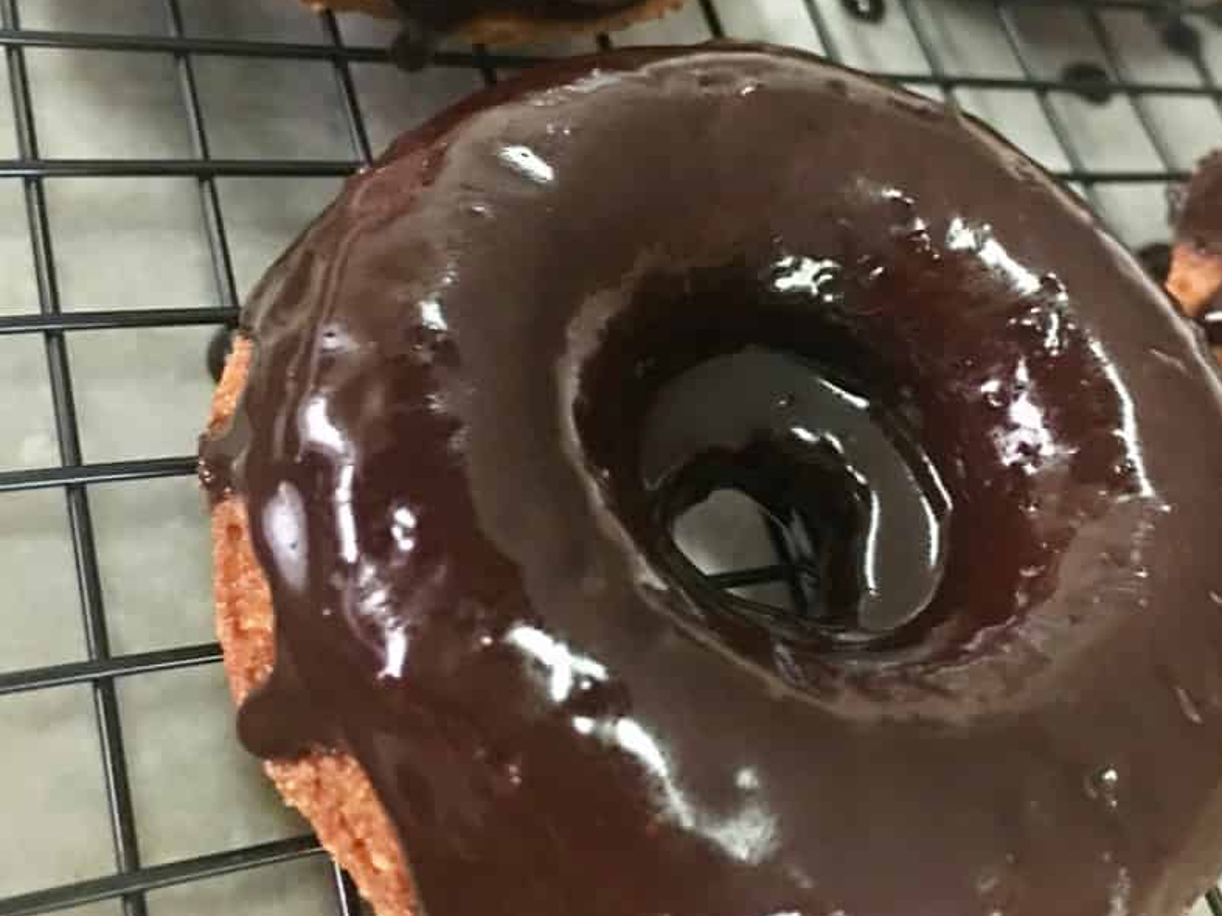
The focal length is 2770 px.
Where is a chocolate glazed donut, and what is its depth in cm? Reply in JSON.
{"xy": [691, 710], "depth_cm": 18.4}
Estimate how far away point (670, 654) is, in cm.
18.5
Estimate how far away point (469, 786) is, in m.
0.182
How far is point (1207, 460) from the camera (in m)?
0.209
